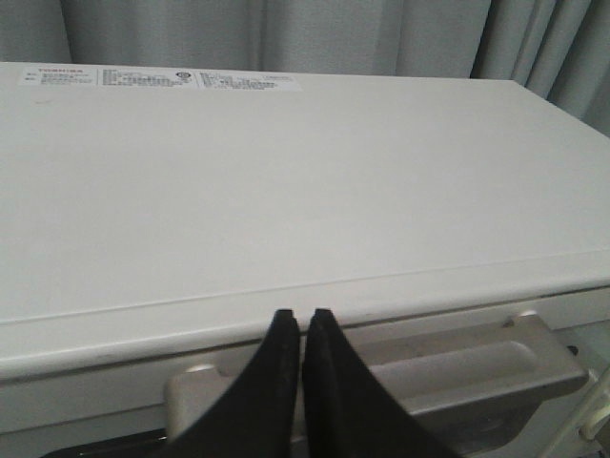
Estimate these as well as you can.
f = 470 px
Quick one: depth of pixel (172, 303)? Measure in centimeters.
It's about 12.7 centimeters away.

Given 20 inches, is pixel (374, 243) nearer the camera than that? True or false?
True.

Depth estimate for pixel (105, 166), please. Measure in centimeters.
19.2 centimeters.

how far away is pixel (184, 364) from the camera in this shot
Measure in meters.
Roughly 0.123 meters from the viewpoint.

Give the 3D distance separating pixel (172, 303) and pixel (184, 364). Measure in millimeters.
About 16 millimeters, straight-line.

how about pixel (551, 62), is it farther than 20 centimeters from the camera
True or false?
True.

